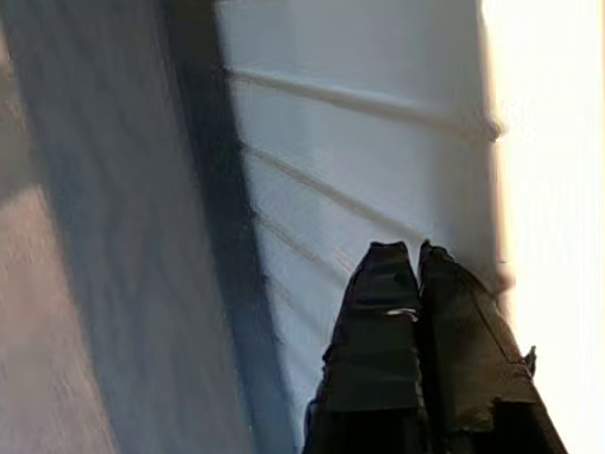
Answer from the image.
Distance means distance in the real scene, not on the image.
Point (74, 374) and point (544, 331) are 43.7 centimetres apart.
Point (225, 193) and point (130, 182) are 6.0 centimetres apart.
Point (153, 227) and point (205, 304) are 6.3 centimetres apart.
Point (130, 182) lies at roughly 50.5 centimetres from the camera.
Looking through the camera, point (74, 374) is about 51.9 centimetres away.
